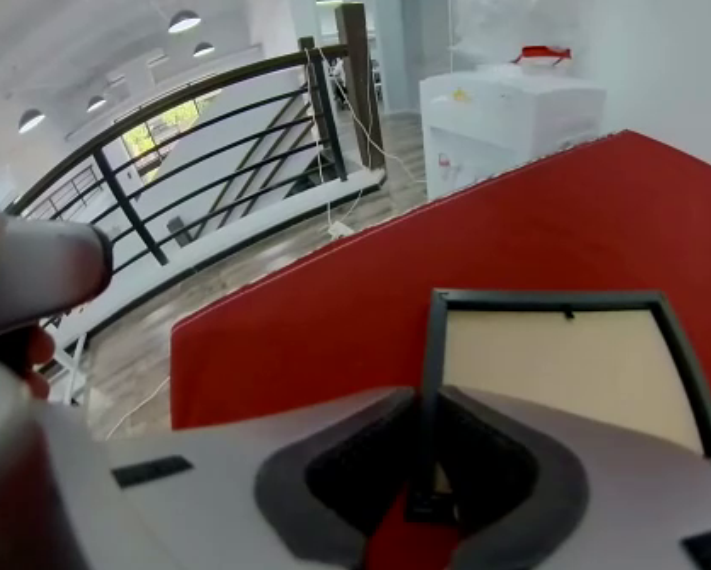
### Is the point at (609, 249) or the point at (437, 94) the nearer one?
It looks like the point at (609, 249) is nearer.

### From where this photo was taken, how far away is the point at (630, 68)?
It's roughly 0.212 meters from the lens.

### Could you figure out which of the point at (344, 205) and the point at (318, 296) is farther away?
The point at (344, 205) is the more distant one.

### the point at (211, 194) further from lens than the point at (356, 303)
Yes

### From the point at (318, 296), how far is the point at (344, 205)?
Best guess: 1.826 meters.

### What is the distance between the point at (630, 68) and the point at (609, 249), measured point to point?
I get 0.526 meters.

